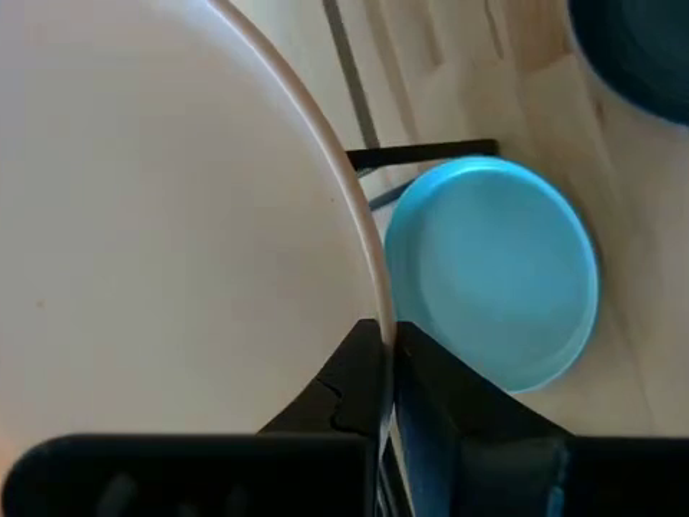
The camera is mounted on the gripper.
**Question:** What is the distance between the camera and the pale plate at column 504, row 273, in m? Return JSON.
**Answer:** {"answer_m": 0.366}

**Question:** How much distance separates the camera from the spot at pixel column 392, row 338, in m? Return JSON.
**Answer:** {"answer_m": 0.095}

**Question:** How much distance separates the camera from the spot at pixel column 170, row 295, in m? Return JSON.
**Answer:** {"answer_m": 0.137}

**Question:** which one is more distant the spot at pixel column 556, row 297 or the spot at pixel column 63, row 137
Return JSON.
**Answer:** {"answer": "spot at pixel column 556, row 297"}

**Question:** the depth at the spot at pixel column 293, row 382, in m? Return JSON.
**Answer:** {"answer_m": 0.129}

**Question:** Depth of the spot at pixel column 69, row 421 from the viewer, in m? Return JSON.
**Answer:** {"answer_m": 0.157}

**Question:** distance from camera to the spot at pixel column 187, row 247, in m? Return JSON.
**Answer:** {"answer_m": 0.130}

